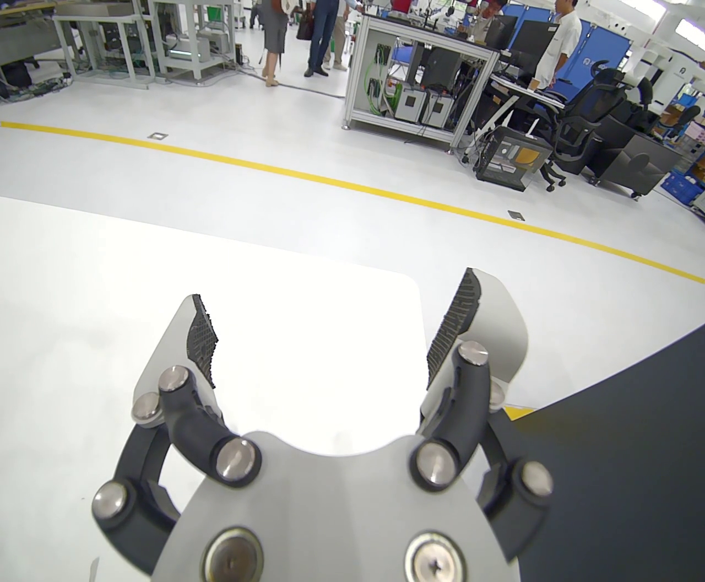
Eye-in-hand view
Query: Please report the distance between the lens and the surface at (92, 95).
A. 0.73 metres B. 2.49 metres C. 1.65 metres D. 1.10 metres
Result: B. 2.49 metres
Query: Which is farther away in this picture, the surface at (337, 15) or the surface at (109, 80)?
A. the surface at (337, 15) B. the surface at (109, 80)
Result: A. the surface at (337, 15)
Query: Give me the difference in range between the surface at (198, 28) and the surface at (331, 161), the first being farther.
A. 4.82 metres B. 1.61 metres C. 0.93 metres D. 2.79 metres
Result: C. 0.93 metres
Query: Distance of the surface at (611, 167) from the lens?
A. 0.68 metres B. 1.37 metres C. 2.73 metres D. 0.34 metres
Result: C. 2.73 metres
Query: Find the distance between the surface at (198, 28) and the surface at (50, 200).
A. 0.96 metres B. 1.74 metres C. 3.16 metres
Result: C. 3.16 metres
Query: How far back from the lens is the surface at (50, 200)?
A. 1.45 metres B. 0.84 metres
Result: A. 1.45 metres
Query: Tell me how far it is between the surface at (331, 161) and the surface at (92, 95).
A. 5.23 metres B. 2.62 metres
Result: B. 2.62 metres
